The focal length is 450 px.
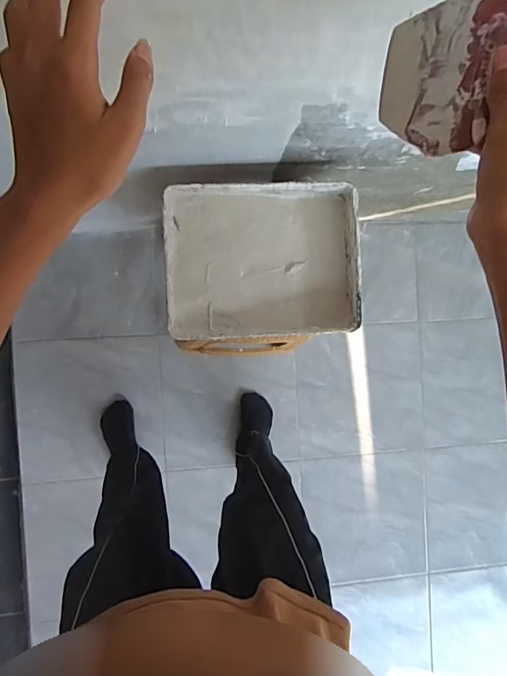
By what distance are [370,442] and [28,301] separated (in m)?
1.065

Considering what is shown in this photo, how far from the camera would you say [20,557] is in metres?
1.278

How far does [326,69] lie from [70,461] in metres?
1.123

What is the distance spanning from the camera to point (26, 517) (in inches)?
48.40

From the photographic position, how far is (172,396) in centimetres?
129.2

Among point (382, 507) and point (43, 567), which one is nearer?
point (43, 567)

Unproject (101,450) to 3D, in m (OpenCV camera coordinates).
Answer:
(-0.419, 0.310, 1.232)

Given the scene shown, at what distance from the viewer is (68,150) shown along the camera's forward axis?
268 millimetres

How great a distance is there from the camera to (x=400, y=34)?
31.9 cm

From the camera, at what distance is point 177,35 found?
0.459m

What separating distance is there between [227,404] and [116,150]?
1.073m

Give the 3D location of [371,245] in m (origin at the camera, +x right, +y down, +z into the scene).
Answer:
(0.359, -0.283, 1.362)

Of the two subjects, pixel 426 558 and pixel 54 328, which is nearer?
pixel 54 328

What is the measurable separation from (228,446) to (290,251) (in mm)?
667

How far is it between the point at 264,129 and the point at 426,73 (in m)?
0.409

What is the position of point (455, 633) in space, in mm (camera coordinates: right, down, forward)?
(615, 901, 1362)

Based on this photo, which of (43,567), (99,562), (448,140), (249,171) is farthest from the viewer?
(43,567)

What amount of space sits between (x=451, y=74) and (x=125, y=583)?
0.709m

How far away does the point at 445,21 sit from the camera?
30.6cm

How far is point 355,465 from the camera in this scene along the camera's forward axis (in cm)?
134.0

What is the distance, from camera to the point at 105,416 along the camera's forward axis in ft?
4.111

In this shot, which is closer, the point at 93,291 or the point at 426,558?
the point at 93,291

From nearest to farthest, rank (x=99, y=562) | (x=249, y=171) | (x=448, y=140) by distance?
1. (x=448, y=140)
2. (x=99, y=562)
3. (x=249, y=171)
